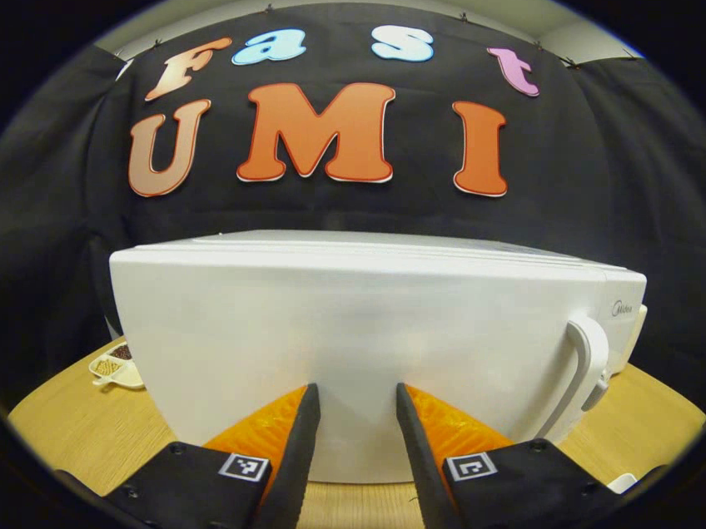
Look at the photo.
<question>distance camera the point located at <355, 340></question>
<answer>approximately 12.9 cm</answer>
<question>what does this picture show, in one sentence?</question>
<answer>it's a wide-angle view of a gripper in front of a white appliance on a wooden table, with a black lettered cloth behind it.</answer>
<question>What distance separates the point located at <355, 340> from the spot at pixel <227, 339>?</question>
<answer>approximately 7.1 cm</answer>
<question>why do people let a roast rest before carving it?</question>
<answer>resting helps the meat hold on to its juices when it's cut.</answer>
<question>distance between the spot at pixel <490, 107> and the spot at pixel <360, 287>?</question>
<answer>approximately 76.2 cm</answer>
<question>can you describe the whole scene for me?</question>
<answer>a big white appliance with a handle on its right side sits on a light wooden table, with a small divided dish off to the left. behind it hangs a black cloth with colorful letters spelling "fast umi". two dark gripper fingers with orange parts reach in from the bottom.</answer>
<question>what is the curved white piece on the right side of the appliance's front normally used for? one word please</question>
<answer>opening</answer>
